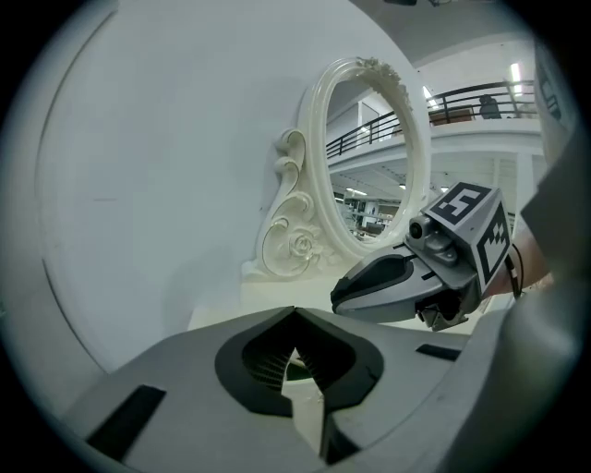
Work out whether the surface at (363, 250) or the surface at (187, 219) is the more distant one.
The more distant is the surface at (363, 250).
Work out whether the surface at (268, 228) or the surface at (279, 283) is the more distant one.
The more distant is the surface at (279, 283).
Please report the distance between the lens and the surface at (199, 204). Measure in millimetres.
I'd say 249 mm.
Camera-to-surface at (223, 224) range? Measure in millimetres.
Close to 276 mm.
